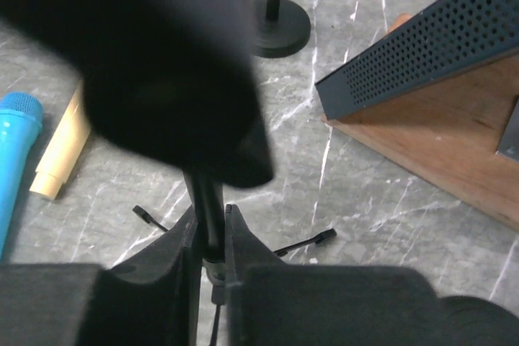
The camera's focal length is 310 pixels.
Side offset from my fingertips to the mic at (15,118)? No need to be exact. Left 22 centimetres.
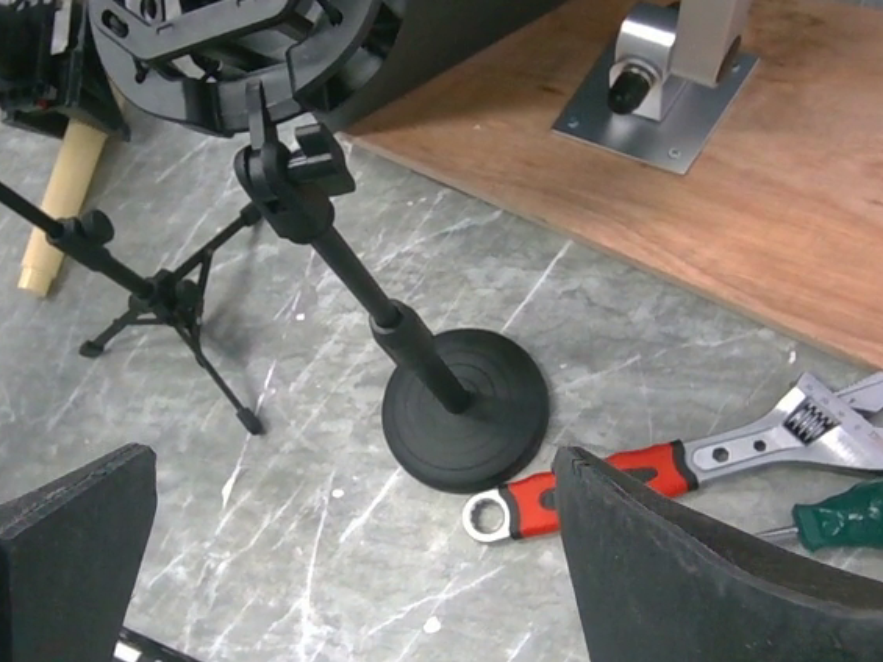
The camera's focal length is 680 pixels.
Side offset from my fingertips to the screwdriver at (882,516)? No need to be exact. Right 25 centimetres.
